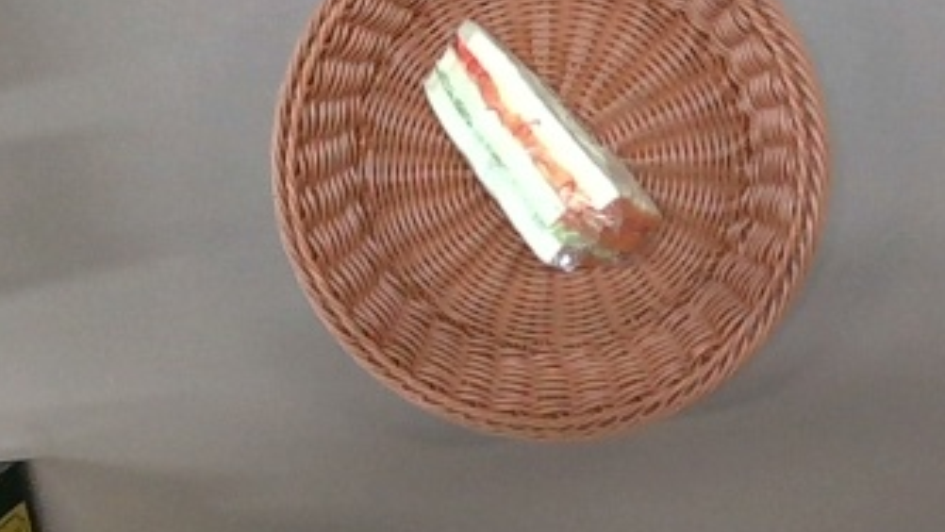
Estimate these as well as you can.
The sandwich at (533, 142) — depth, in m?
about 0.543 m
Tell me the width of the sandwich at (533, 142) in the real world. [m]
about 0.056 m
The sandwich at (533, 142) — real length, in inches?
about 5.8 in
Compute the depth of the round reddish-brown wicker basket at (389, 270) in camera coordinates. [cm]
about 63.6 cm
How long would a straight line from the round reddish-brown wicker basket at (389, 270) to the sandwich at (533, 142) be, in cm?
about 14.1 cm
